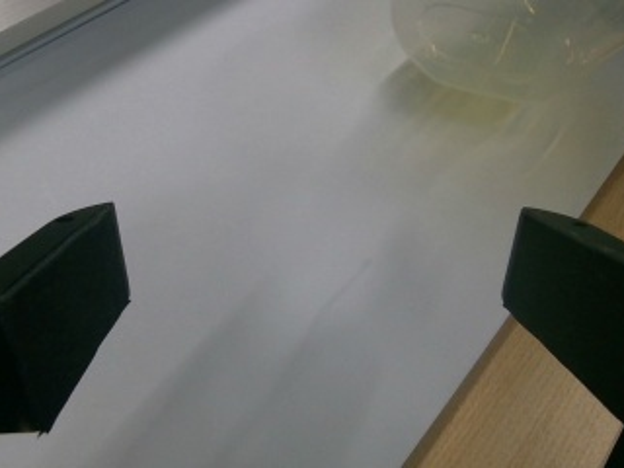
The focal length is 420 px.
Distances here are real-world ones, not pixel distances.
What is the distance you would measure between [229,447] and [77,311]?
0.063m

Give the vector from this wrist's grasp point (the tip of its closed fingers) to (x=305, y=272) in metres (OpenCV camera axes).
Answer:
(-0.001, 0.018, 0.037)

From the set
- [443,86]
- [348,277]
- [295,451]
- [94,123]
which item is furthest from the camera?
[443,86]

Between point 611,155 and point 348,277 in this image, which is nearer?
point 348,277

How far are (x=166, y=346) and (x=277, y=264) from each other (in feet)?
0.146

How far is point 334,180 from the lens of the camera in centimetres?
16.6

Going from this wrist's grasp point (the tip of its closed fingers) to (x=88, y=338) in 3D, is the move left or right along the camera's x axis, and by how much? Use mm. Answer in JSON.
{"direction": "left", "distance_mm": 41}

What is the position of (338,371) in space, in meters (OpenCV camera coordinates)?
(0.008, 0.041, 0.128)

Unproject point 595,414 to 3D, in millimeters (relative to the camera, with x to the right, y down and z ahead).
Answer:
(91, 58, 140)

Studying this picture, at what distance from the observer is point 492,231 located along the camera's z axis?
0.158 m

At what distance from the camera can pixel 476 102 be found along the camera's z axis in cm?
19.4

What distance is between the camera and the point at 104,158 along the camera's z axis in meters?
0.167

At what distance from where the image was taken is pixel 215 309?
0.136 metres

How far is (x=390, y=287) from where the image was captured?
14.4 cm

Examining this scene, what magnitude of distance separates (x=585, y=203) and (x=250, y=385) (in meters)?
0.141

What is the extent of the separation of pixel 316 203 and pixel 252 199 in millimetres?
24

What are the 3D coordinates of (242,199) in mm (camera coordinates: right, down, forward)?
(-26, -13, 159)

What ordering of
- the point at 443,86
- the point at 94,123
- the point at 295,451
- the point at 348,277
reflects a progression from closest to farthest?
1. the point at 295,451
2. the point at 348,277
3. the point at 94,123
4. the point at 443,86

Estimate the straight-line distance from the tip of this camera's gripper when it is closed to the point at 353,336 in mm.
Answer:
48

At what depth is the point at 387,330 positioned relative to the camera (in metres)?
0.136

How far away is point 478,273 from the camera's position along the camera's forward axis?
14.8 centimetres

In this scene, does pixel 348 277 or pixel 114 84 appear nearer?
pixel 348 277

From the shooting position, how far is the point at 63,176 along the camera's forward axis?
6.36 inches

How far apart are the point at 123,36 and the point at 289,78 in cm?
9.1

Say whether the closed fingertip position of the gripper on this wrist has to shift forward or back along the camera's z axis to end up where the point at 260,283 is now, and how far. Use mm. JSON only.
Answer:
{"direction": "forward", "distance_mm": 34}

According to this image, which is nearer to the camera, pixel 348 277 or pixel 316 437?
pixel 316 437
